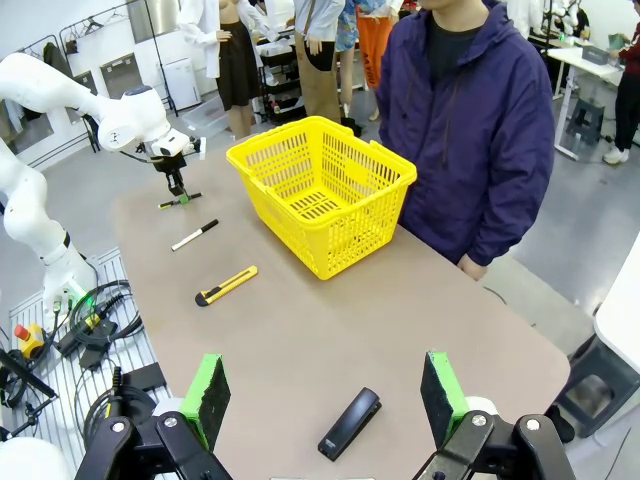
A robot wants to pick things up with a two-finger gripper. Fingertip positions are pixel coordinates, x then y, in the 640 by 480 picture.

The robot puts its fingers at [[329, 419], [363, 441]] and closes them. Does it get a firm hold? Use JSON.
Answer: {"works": true}

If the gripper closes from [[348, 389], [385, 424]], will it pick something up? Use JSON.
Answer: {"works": true}

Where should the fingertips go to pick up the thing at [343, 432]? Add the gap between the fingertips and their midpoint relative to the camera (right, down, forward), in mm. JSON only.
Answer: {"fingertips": [[335, 416], [363, 437]], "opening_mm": 54, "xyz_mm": [43, 265, 494]}

